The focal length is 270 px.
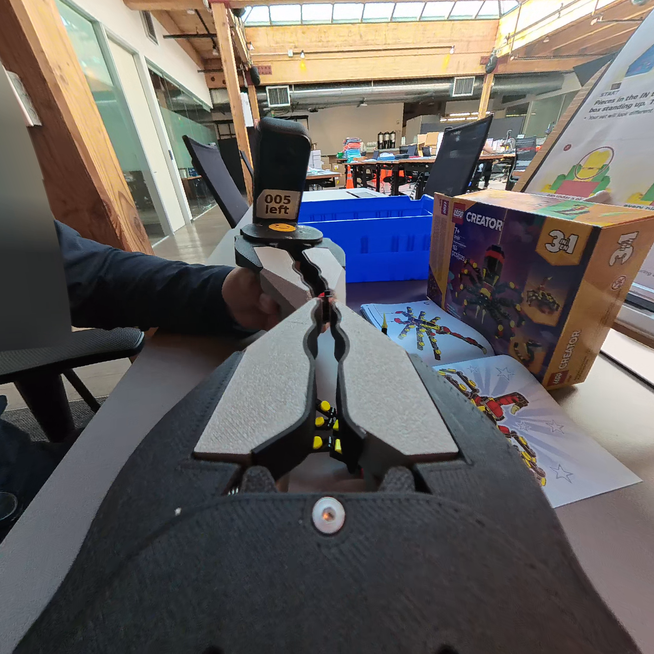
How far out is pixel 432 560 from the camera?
0.146 ft

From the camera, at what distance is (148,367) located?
29.8cm

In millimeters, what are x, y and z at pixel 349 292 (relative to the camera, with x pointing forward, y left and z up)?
(430, -36, 54)

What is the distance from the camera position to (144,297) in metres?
0.328

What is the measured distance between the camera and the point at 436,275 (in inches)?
14.20

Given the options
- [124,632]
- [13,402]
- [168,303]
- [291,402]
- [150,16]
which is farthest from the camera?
[150,16]

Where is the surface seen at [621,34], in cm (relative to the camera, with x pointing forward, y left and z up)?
(471.7, -506.8, 502.1)

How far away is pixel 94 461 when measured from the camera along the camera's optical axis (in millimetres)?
206

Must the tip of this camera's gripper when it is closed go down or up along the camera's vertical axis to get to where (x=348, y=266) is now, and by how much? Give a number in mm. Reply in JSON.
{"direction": "up", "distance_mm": 83}

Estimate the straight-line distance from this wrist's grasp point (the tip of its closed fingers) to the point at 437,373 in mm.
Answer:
153

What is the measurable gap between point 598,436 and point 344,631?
0.839 feet

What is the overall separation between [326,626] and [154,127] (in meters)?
6.088

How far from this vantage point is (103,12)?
128.82 inches

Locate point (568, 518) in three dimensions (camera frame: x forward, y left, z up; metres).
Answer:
(0.157, -0.139, -0.110)

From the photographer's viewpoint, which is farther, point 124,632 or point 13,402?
point 13,402

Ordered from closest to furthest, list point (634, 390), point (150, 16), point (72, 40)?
point (634, 390)
point (72, 40)
point (150, 16)

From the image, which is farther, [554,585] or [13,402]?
[13,402]

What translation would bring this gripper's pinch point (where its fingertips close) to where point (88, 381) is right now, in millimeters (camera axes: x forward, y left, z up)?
(1265, 1233, -297)

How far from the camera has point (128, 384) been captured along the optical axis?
276 mm

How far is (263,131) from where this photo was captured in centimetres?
21.2

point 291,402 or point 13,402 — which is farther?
point 13,402

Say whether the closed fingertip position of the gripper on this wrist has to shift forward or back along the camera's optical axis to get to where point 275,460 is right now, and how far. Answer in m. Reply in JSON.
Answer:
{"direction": "back", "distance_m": 0.085}

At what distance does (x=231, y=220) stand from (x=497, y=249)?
3.288 ft

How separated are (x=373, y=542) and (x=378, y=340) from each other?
0.214 feet

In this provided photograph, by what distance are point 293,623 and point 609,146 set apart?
0.409 metres

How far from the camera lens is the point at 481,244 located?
0.263m

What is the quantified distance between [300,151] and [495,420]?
0.878 feet
